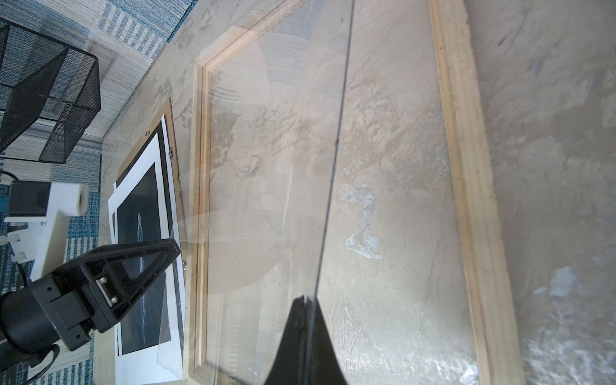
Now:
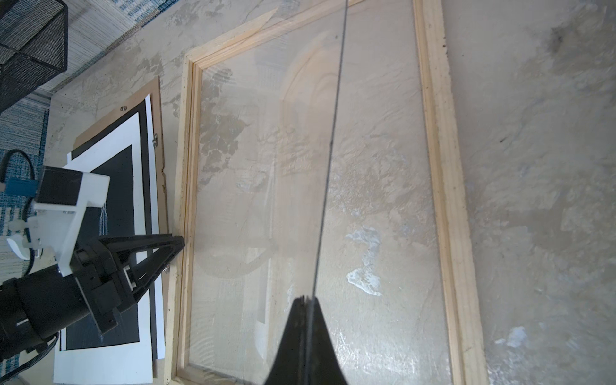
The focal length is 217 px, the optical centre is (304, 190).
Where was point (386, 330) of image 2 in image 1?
[393, 297]
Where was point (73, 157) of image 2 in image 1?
[117, 185]
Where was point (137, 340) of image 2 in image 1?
[169, 339]
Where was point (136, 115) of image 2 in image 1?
[155, 135]
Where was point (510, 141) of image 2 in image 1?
[512, 40]
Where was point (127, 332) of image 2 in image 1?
[161, 331]
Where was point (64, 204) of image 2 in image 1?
moved
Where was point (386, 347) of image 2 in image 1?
[396, 317]
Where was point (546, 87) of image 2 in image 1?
out of view
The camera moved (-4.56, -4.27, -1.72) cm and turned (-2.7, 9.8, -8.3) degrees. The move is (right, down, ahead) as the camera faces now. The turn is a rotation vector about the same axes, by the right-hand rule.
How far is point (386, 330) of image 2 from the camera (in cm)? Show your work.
Match in image 1: (393, 297)
Lens distortion: small, but non-square pixels can throw off triangulation
Depth by eye: about 19.4 cm
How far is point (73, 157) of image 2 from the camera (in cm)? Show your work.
Match in image 1: (117, 185)
Lens distortion: small
Corrected for the turn = (117, 185) rotated by (2.7, -9.8, 8.3) degrees = (43, 137)
Parallax in x = 43 - 73 = -30 px
Pixels from centre = 43 - 304 = -261 px
Depth = (focal length * move right - pixels from centre * move ahead) / parallax = (217 * (-4.56) - (-261) * (-1.72)) / (-30) = (-989.52 - 448.92) / (-30) = -1438.44 / (-30) = 47.9 cm
